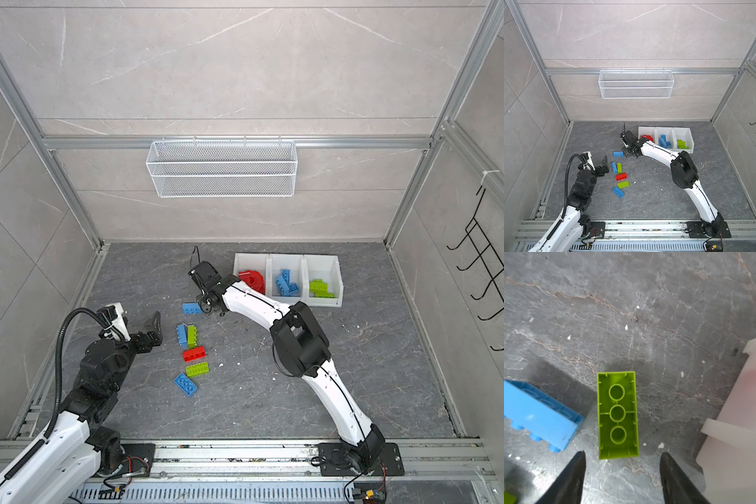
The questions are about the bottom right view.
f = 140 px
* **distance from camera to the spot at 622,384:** 11.9 centimetres.
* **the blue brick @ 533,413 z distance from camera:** 9.7 centimetres.
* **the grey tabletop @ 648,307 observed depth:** 14.9 centimetres.
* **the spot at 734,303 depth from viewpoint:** 16.3 centimetres.
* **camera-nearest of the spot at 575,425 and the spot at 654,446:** The spot at 575,425.
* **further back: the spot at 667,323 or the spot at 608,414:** The spot at 667,323.
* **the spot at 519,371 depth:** 12.8 centimetres.
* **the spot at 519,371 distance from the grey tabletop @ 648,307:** 14.0 centimetres.
